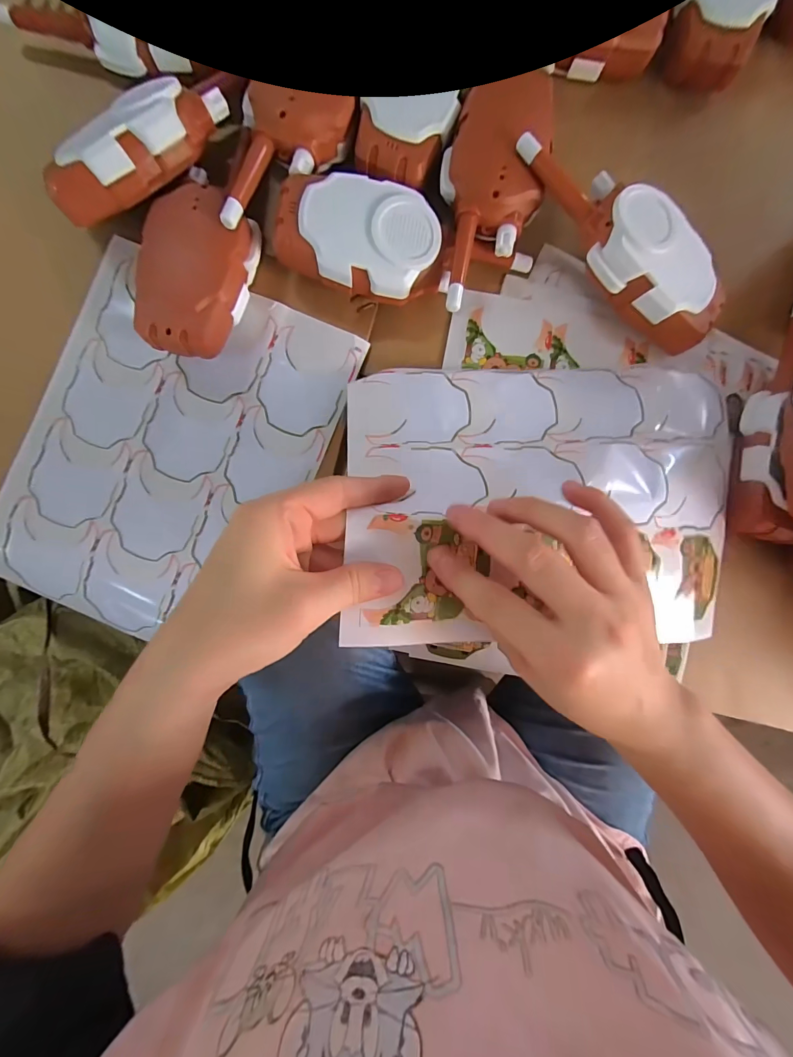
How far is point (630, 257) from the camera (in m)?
0.241
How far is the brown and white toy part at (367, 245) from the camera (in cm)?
26.2
